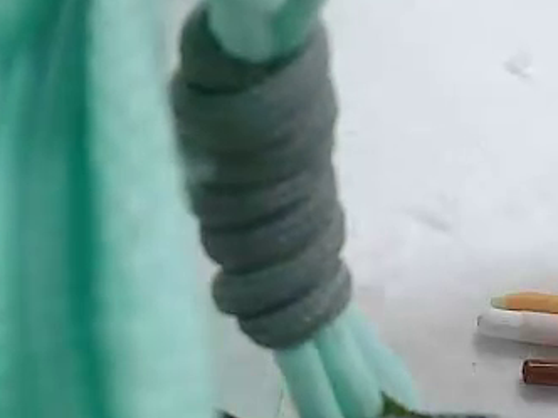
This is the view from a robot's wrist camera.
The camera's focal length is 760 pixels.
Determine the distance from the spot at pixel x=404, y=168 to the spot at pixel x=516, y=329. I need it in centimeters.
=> 11.2 centimetres
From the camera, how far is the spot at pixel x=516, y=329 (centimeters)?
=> 29.4 centimetres
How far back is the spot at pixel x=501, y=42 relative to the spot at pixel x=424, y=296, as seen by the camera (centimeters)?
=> 14.5 centimetres
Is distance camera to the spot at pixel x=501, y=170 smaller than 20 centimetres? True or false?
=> false
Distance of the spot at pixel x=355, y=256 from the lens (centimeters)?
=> 33.7 centimetres
